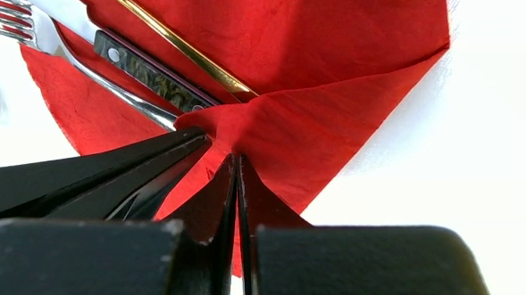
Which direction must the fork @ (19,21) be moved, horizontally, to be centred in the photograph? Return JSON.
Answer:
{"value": "right"}
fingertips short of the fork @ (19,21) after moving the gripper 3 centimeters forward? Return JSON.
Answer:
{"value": true}
